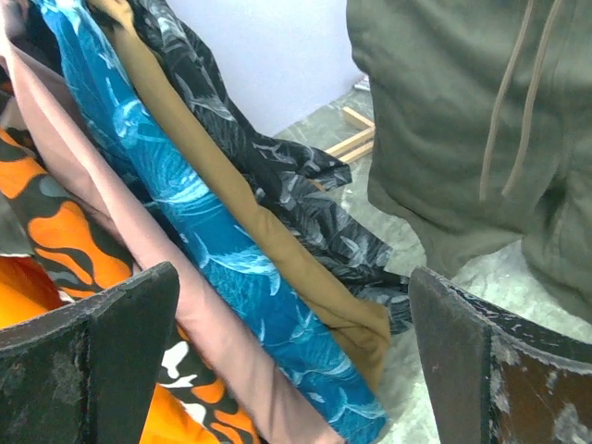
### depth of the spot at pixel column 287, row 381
41.1 cm

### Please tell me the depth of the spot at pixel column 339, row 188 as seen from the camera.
67.6 cm

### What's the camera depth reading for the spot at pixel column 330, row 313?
39.6 cm

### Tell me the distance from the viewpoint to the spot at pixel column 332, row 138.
78.9 cm

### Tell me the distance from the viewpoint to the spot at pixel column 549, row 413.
6.1 cm

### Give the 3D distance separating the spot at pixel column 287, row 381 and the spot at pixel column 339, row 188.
35.5 cm

